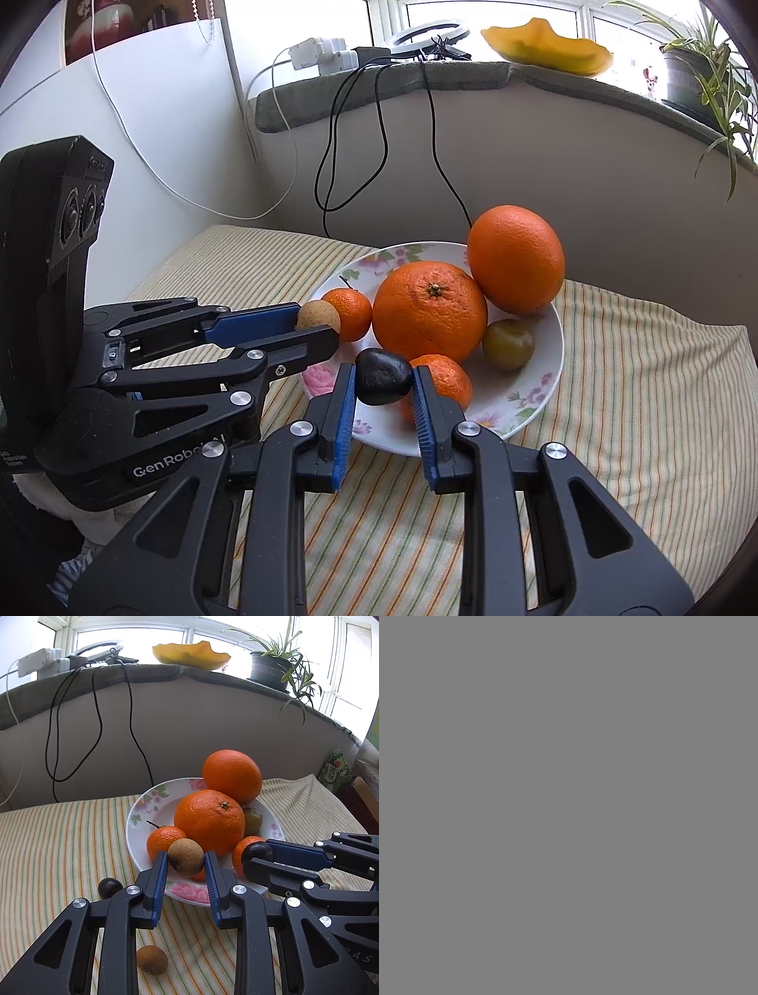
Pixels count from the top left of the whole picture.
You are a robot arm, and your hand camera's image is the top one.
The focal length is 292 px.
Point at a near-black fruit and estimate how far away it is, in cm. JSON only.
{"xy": [383, 376], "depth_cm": 11.1}
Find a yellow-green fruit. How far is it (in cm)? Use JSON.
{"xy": [508, 344], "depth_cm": 15.7}
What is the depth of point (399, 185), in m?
0.401
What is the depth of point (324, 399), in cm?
9.6
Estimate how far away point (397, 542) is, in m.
0.115
